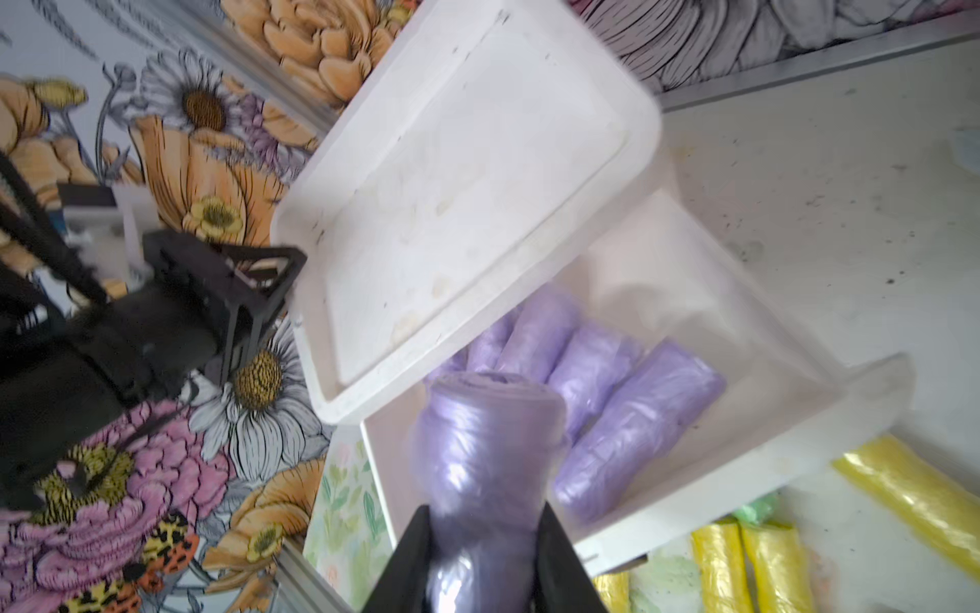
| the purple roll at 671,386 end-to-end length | 4.1 inches |
